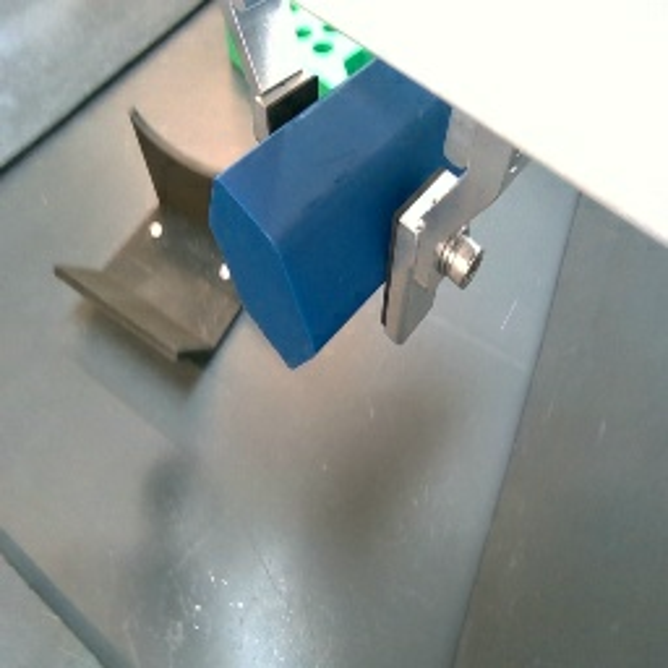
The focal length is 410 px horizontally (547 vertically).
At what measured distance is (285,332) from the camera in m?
0.121

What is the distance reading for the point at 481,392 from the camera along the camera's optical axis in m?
0.281

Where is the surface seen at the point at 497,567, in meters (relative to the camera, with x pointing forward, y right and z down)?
(0.218, 0.092, 0.094)

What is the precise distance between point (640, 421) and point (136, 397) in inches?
12.04

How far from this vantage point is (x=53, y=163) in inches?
16.06

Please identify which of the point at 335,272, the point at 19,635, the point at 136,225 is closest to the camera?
the point at 335,272

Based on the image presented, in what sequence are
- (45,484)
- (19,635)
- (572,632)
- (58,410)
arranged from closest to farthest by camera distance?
(572,632)
(19,635)
(45,484)
(58,410)

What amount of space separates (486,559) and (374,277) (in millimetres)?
167

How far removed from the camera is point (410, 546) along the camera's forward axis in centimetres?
23.9

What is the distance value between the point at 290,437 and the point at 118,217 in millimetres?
234

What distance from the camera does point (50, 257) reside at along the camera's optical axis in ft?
1.151

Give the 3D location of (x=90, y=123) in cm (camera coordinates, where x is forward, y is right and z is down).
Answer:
(43.6, -25.6, -17.0)

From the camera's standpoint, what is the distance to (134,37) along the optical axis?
0.482 meters

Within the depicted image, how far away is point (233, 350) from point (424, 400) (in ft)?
0.460

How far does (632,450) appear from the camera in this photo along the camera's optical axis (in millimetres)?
200

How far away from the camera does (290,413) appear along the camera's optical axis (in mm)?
279

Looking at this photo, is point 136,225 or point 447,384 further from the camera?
point 136,225

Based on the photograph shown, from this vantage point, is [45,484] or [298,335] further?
[45,484]

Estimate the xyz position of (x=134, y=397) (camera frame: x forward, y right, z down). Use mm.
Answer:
(288, -137, 34)

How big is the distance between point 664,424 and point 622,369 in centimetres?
3.8

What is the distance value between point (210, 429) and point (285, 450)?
2.11 inches

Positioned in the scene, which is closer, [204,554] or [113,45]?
[204,554]

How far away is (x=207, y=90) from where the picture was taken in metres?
0.458
